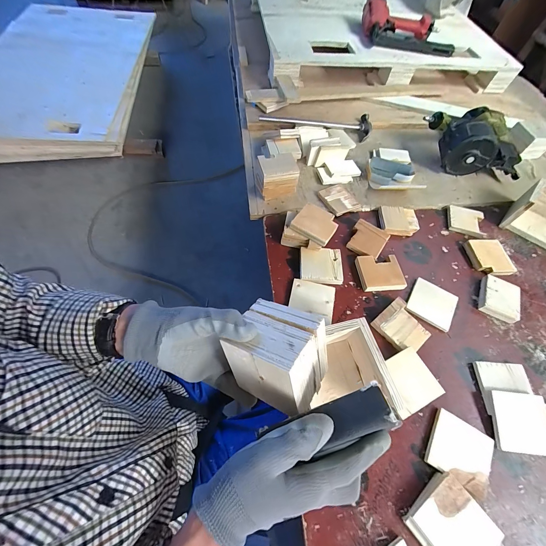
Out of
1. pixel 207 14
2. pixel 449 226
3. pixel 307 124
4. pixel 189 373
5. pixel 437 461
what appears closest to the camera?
pixel 189 373

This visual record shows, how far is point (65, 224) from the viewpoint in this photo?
48.59 inches

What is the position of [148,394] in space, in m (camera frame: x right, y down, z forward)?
(-0.185, 0.181, 0.381)

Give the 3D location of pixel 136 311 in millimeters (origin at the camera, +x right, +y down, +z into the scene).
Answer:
(-162, 45, 302)

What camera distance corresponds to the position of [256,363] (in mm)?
262

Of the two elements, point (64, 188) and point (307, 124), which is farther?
point (64, 188)

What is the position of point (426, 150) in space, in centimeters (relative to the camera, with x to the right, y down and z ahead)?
(49.1, -39.2, 81.6)

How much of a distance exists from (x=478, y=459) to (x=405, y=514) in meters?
0.147

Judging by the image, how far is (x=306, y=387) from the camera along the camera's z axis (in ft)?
0.890

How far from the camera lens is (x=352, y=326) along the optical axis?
419 mm

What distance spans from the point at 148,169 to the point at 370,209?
4.241 ft

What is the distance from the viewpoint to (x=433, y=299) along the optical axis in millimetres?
551

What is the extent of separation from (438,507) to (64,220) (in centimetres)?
162.6

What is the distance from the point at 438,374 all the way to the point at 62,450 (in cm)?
54.8

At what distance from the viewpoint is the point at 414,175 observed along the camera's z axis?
0.718 meters

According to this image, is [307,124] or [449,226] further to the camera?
[307,124]

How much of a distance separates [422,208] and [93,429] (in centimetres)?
80.7

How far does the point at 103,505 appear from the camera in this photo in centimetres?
20.7

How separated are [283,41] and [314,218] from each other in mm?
922

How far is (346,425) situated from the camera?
0.232 meters

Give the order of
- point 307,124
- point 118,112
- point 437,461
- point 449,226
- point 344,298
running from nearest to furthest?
point 437,461 < point 344,298 < point 449,226 < point 307,124 < point 118,112

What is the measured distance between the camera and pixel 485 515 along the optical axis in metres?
0.366

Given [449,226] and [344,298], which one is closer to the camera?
[344,298]
